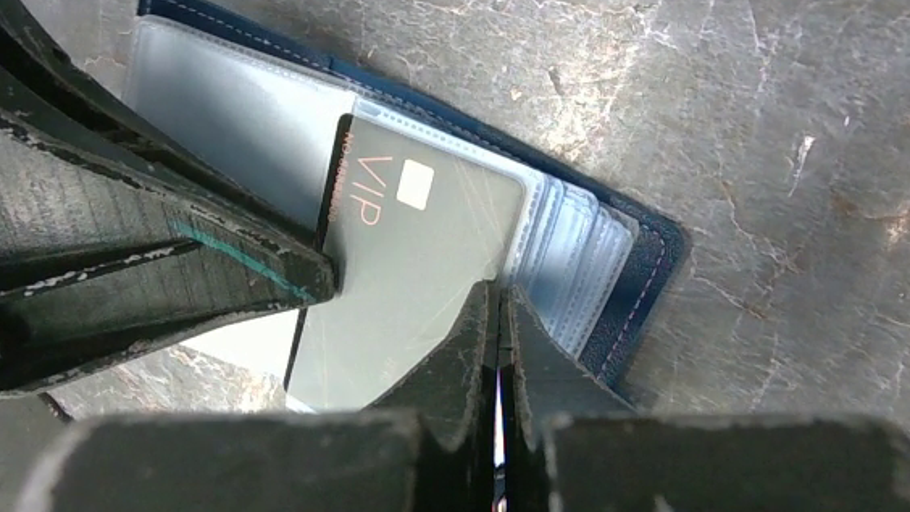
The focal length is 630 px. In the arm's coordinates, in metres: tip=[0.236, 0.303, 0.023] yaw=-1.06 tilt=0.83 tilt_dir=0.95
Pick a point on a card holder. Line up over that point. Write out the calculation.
Card holder: pixel (659, 252)
Spot straight below the gripper: (522, 284)
Error right in the image ≈ 0.035 m
Error up in the image ≈ 0.010 m
Image right, in the arm's axes = (cos(yaw), sin(yaw)) = (cos(-1.06), sin(-1.06)) = (0.489, -0.872)
Image up, in the arm's axes = (-sin(yaw), cos(yaw)) = (0.872, 0.489)
Move = error right × image right + error up × image up = 0.035 × (0.489, -0.872) + 0.010 × (0.872, 0.489) = (0.026, -0.026) m
Goal = tip + move = (0.236, 0.303) + (0.026, -0.026) = (0.262, 0.277) m
Distance to move = √(0.026² + (-0.026)²) = 0.037 m
Already lined up (within 0.02 m)? 0.037 ≥ 0.02, so no
